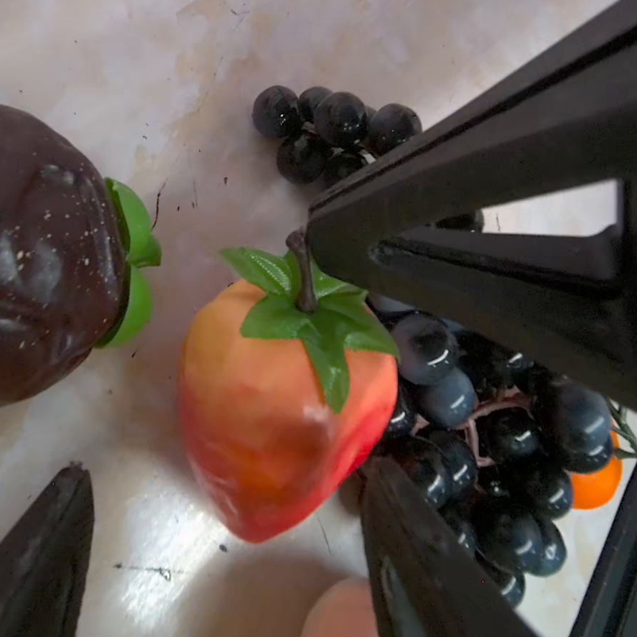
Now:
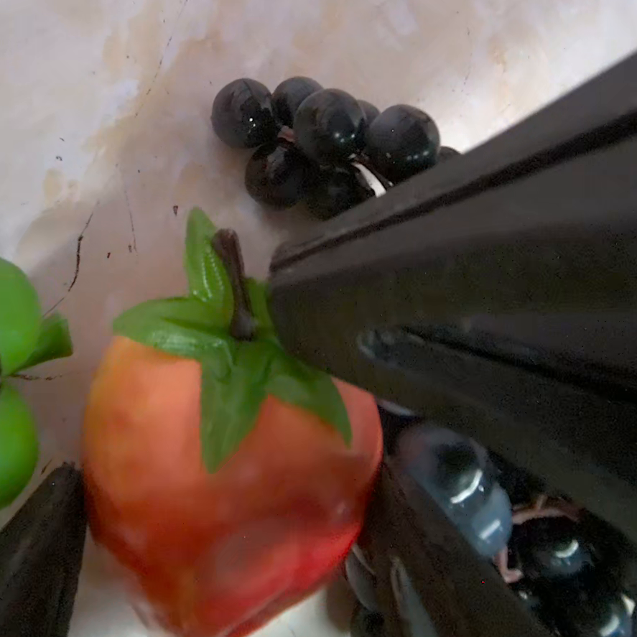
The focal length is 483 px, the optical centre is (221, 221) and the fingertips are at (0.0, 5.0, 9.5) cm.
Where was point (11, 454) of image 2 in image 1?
[137, 300]
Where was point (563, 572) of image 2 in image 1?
[520, 452]
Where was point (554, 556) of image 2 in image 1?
[513, 440]
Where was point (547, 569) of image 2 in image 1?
[509, 452]
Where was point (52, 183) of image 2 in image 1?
[140, 155]
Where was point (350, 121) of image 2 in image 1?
[356, 114]
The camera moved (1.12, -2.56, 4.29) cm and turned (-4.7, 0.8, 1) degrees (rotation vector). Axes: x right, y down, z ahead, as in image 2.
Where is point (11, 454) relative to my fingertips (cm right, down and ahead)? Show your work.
Match in image 1: (137, 300)
Lens distortion: small
Corrected for the turn = (137, 300) rotated by (4.7, -0.8, -1) degrees = (132, 261)
Parallax in y = 261 - 454 = -193 px
Pixels from centre = 261 - 221 = 40 px
Depth = (focal length * move down - pixels from centre * move ahead) / parallax = (483 * (-2.56) - 40 * 4.29) / (-193) = (-1236.48 - 171.6) / (-193) = -1408.08 / (-193) = 7.3 cm
Right of the camera: about -3.2 cm
Down from the camera: about 3.3 cm
From the fingertips = (right, down, depth) - fingertips = (-3.2, 3.3, 7.3) - (0.0, 5.0, 9.5) = (-3.2, -1.7, -2.2) cm
If I closed now, would that point be between the fingertips? no
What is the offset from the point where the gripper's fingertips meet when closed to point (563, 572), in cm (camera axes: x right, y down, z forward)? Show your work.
Match in image 1: (520, 452)
Lens distortion: small
Corrected for the turn = (520, 452) rotated by (4.7, -0.8, -1) degrees = (504, 398)
Parallax in y = 398 - 572 = -174 px
Pixels from centre = 398 - 221 = 177 px
Depth = (focal length * move down - pixels from centre * move ahead) / parallax = (483 * (-2.56) - 177 * 4.29) / (-174) = (-1236.48 - 759.33) / (-174) = -1995.81 / (-174) = 11.5 cm
Right of the camera: about 8.1 cm
Down from the camera: about 7.8 cm
From the fingertips = (right, down, depth) - fingertips = (8.1, 7.8, 11.5) - (0.0, 5.0, 9.5) = (8.1, 2.8, 2.0) cm
If I closed now, would that point be between the fingertips? no
